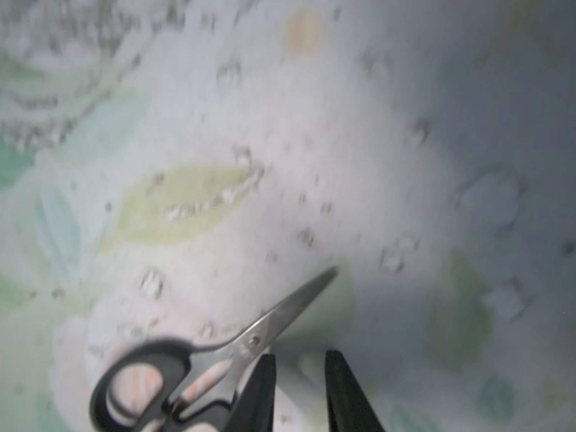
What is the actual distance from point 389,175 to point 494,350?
7.2cm

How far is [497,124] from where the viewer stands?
0.247 feet

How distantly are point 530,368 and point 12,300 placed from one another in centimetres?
20.9

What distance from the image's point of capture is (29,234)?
9.9 centimetres

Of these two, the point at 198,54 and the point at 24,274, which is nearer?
the point at 198,54

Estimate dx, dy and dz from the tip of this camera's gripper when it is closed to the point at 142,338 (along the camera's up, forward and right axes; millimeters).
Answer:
(5, 8, -64)

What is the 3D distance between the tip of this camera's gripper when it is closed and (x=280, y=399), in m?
0.020

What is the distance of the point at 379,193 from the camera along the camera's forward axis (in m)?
0.082

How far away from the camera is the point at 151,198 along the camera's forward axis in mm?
91

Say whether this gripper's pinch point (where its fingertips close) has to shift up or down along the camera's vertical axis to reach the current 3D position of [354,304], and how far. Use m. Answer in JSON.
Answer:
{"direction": "up", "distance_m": 0.022}

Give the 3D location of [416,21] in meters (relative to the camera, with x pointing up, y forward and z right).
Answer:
(0.054, 0.074, 0.039)

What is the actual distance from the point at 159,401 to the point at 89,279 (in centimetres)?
5.7

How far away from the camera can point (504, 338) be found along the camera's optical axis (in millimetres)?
85

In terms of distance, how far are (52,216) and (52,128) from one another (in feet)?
0.101

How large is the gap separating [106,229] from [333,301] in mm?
91

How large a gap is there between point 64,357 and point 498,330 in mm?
177

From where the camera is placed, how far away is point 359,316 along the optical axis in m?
0.090

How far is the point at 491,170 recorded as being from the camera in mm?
77

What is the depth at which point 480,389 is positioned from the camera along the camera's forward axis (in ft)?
0.292

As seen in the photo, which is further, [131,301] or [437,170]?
[131,301]

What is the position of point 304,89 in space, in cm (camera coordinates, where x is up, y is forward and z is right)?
(3.8, 8.0, 0.6)

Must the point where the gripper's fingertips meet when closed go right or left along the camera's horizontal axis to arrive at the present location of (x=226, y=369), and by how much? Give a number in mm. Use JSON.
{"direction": "left", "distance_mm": 28}

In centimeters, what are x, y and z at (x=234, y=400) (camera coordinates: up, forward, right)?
(-7.3, 10.2, -2.3)

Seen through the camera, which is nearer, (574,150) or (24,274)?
(574,150)

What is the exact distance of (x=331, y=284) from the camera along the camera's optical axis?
0.089 m
